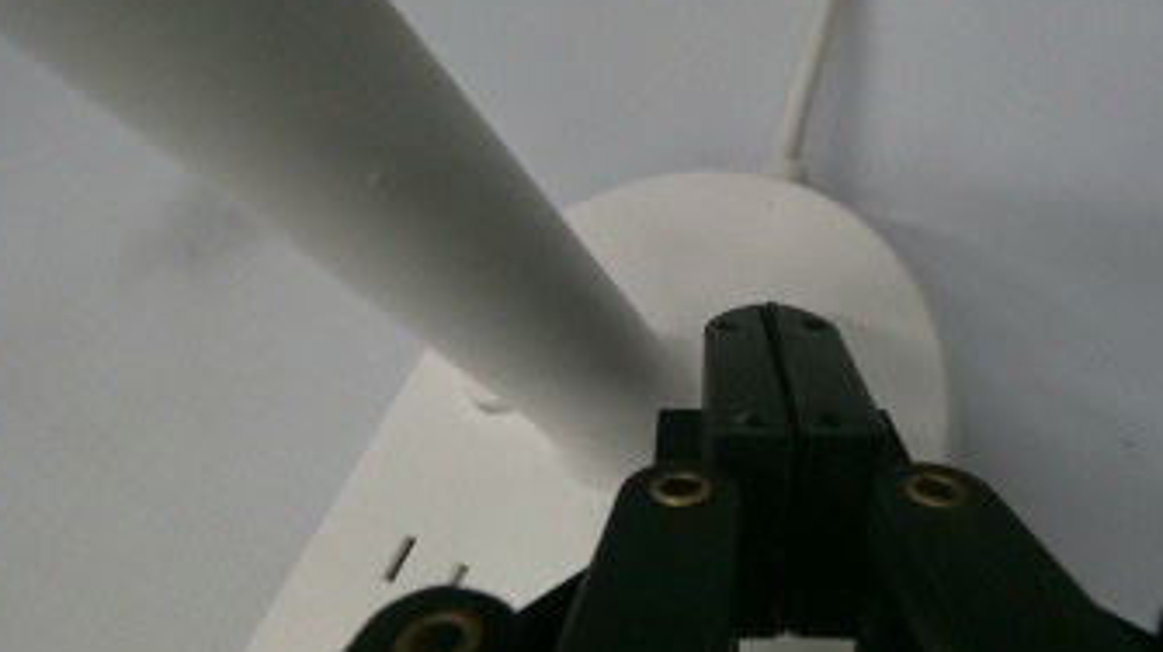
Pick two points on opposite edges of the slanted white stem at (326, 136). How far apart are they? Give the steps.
Physical size ~ 2.0 cm
Endpoints: (267, 216), (408, 27)
Size in pixels = sqrt((408 - 267)**2 + (216 - 27)**2) = 236 px
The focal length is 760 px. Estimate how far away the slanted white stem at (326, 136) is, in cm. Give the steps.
Distance = focal length * physical size / size in pixels = 760 * 2.0 / 236 = 6.4 cm
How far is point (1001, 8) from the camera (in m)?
0.18
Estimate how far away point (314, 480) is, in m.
0.18
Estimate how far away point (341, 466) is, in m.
0.18
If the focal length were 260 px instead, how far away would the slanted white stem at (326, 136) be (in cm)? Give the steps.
Distance = focal length * physical size / size in pixels = 260 * 2.0 / 236 = 2.2 cm
